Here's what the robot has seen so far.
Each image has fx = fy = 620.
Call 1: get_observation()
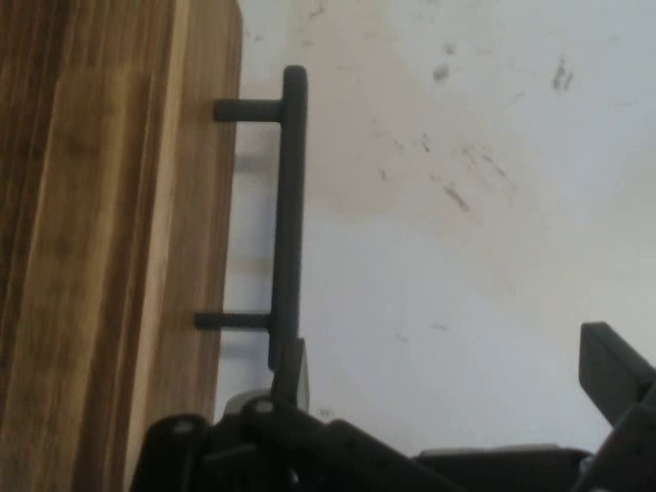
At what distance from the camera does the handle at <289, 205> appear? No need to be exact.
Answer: 35 cm
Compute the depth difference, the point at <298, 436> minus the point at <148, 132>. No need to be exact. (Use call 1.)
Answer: -18 cm
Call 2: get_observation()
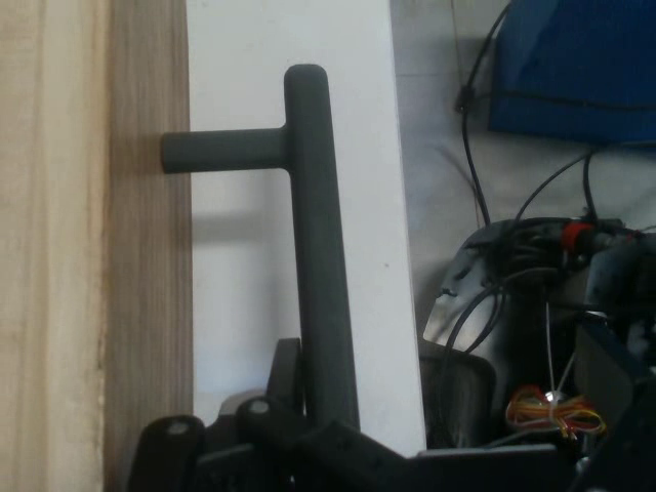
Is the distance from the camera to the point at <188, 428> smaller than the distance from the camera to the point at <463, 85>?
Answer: yep
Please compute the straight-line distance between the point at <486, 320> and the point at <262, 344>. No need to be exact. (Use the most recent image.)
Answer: 42 cm
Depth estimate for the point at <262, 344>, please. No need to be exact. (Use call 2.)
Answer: 25 cm
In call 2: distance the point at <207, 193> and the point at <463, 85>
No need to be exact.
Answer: 66 cm
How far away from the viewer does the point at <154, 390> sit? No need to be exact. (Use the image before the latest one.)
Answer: 28 cm
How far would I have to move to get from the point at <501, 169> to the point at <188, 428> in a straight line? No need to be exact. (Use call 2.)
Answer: 75 cm
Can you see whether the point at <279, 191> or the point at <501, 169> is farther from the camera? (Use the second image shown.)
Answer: the point at <501, 169>
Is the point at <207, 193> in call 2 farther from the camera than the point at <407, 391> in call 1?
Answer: nope
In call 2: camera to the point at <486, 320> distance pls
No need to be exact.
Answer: 63 cm
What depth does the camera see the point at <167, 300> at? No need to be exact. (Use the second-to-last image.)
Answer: 29 cm
